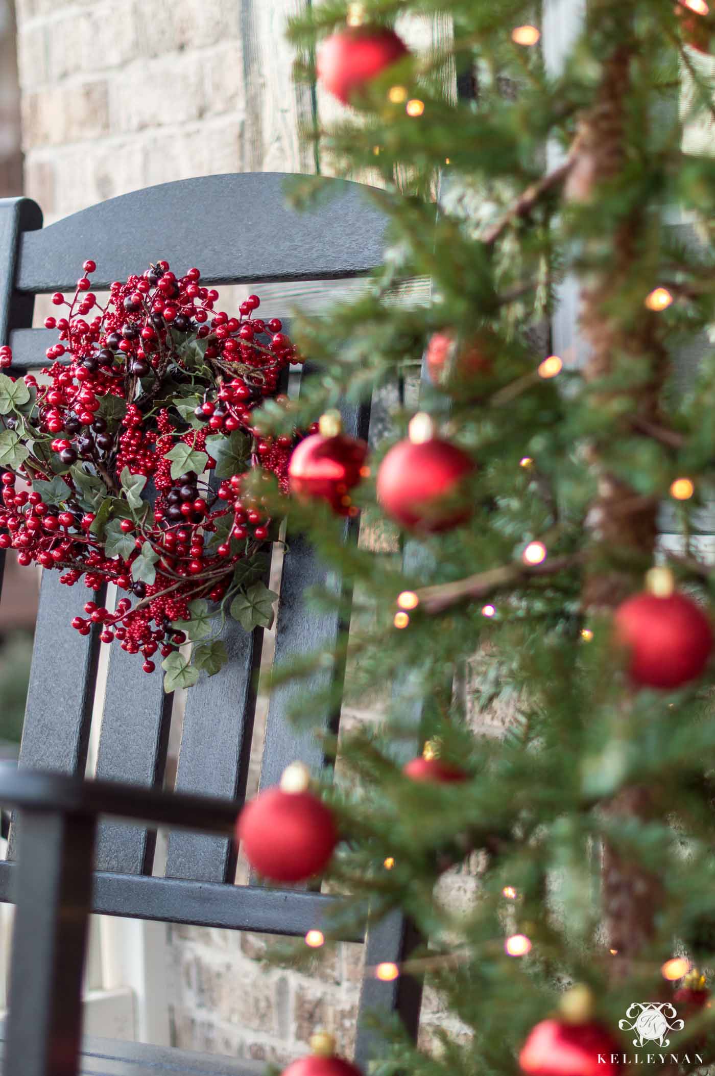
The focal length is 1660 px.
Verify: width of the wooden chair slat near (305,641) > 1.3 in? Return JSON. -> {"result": true}
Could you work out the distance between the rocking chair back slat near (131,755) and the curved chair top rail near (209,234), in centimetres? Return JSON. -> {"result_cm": 59.6}
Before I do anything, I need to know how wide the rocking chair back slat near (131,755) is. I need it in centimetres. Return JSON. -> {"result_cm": 7.8}
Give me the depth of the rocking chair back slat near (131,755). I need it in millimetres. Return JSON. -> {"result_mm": 1880}
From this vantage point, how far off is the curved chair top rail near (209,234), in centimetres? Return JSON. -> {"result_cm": 186.8}
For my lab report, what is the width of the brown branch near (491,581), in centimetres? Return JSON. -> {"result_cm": 1.8}
